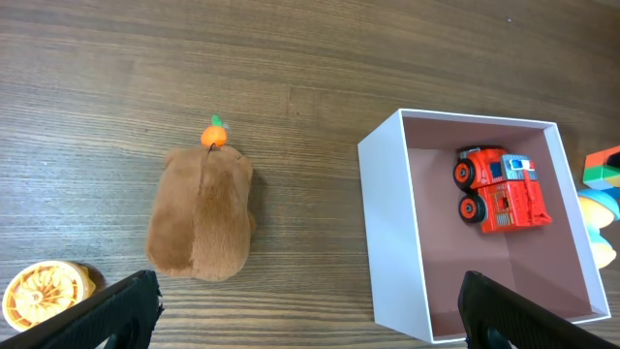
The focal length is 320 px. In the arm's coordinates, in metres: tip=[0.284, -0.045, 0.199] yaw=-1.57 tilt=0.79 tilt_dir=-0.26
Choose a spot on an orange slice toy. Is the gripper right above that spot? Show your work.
Orange slice toy: pixel (39, 292)
Where the gripper would land: (250, 275)
Error right in the picture ~ -0.154 m
Error up in the picture ~ -0.014 m
Picture right, in the arm's axes = (cos(yaw), sin(yaw)) = (cos(-1.57), sin(-1.57)) = (0.001, -1.000)
Picture up, in the arm's axes = (-sin(yaw), cos(yaw)) = (1.000, 0.001)
Move = error right * picture right + error up * picture up = -0.154 * (0.001, -1.000) + (-0.014) * (1.000, 0.001) = (-0.014, 0.154) m
Goal = tip + move = (0.284, -0.045) + (-0.014, 0.154) = (0.270, 0.109) m
Length of the move = sqrt((-0.014)**2 + 0.154**2) = 0.155 m
Lined up (within 0.02 m)? 0.155 >= 0.02, so no
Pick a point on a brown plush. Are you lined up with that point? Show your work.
Brown plush: pixel (201, 213)
Where the gripper would land: (250, 275)
Error right in the picture ~ -0.042 m
Error up in the picture ~ 0.041 m
Picture right, in the arm's axes = (cos(yaw), sin(yaw)) = (cos(-1.57), sin(-1.57)) = (0.001, -1.000)
Picture up, in the arm's axes = (-sin(yaw), cos(yaw)) = (1.000, 0.001)
Move = error right * picture right + error up * picture up = -0.042 * (0.001, -1.000) + 0.041 * (1.000, 0.001) = (0.041, 0.042) m
Goal = tip + move = (0.284, -0.045) + (0.041, 0.042) = (0.325, -0.003) m
Length of the move = sqrt(0.041**2 + 0.042**2) = 0.059 m
Lined up (within 0.02 m)? 0.059 >= 0.02, so no
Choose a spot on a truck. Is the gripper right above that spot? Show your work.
Truck: pixel (499, 189)
Where the gripper would land: (250, 275)
Error right in the picture ~ 0.248 m
Error up in the picture ~ 0.089 m
Picture right, in the arm's axes = (cos(yaw), sin(yaw)) = (cos(-1.57), sin(-1.57)) = (0.001, -1.000)
Picture up, in the arm's axes = (-sin(yaw), cos(yaw)) = (1.000, 0.001)
Move = error right * picture right + error up * picture up = 0.248 * (0.001, -1.000) + 0.089 * (1.000, 0.001) = (0.089, -0.248) m
Goal = tip + move = (0.284, -0.045) + (0.089, -0.248) = (0.373, -0.293) m
Length of the move = sqrt(0.089**2 + (-0.248)**2) = 0.263 m
Lined up (within 0.02 m)? 0.263 >= 0.02, so no
